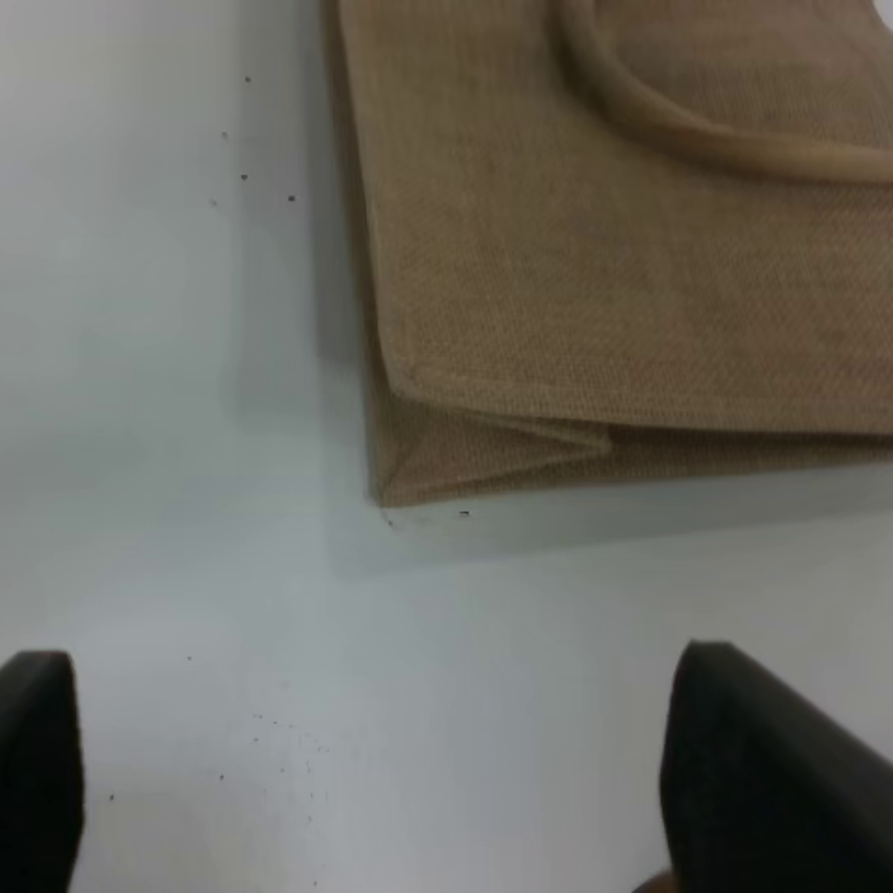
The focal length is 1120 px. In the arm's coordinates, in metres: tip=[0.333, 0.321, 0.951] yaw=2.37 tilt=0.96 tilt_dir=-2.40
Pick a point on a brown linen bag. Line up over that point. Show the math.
Brown linen bag: at (640, 214)
Spot straight below the gripper: below the image
Offset right in the image ≈ 0.112 m
Offset up in the image ≈ 0.235 m
Image right, in the arm's axes = (cos(yaw), sin(yaw)) = (cos(2.37), sin(2.37)) = (-0.717, 0.697)
Image up, in the arm's axes = (-sin(yaw), cos(yaw)) = (-0.697, -0.717)
Move = offset right × image right + offset up × image up = 0.112 × (-0.717, 0.697) + 0.235 × (-0.697, -0.717) = (-0.244, -0.090) m
Target = tip + move = (0.333, 0.321) + (-0.244, -0.090) = (0.089, 0.231) m
Length of the move = √((-0.244)² + (-0.090)²) = 0.260 m
Already lined up (within 0.02 m)? 0.260 ≥ 0.02, so no
